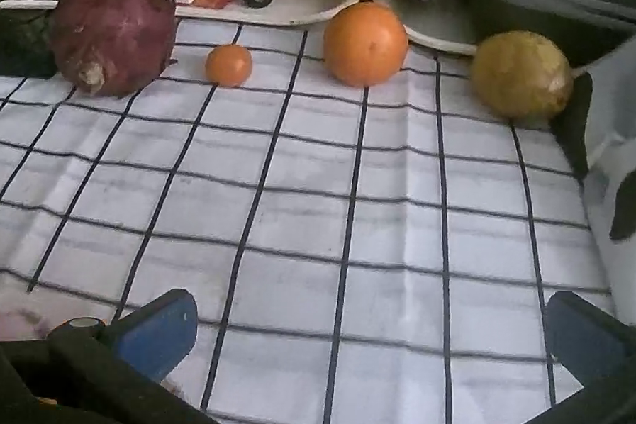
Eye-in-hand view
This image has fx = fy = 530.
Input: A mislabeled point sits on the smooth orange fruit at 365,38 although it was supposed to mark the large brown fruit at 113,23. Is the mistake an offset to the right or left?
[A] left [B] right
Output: B
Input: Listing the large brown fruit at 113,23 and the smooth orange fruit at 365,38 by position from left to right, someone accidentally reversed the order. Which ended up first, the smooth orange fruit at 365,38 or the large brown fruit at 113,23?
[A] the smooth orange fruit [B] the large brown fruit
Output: A
